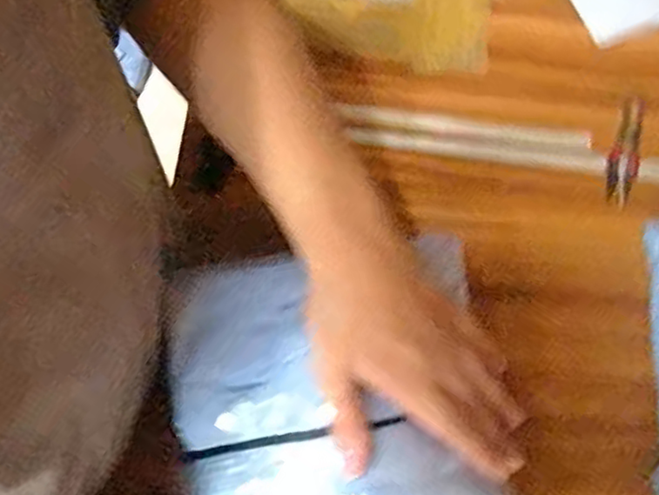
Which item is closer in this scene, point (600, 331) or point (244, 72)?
point (244, 72)

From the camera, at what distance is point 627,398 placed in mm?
505

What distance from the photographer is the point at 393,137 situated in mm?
577

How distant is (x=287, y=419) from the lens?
412 mm

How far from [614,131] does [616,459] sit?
28.5 centimetres

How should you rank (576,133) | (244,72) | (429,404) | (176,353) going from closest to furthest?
1. (244,72)
2. (429,404)
3. (176,353)
4. (576,133)

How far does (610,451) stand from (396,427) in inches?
8.20

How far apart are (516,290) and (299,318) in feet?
0.71

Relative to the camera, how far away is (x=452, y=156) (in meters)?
0.57

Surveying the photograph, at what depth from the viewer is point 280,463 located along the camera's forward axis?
40.7cm

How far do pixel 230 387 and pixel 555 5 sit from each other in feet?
1.55

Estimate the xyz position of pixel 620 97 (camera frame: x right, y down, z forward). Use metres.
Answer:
(0.270, -0.139, 0.597)

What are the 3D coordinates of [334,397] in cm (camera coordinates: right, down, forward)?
(0.3, 9.2, 40.4)

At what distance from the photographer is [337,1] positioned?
0.61 m

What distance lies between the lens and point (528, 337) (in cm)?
53.8

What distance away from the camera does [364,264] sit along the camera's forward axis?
1.276 ft

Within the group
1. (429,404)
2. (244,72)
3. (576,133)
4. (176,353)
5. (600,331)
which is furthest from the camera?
(576,133)

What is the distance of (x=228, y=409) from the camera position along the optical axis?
1.398 feet

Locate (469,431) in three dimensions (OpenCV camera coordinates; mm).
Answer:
(88, 115, 408)

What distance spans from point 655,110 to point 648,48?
65mm

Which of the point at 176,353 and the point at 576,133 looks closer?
the point at 176,353

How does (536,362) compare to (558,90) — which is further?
(558,90)

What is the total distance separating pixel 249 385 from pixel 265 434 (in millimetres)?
33
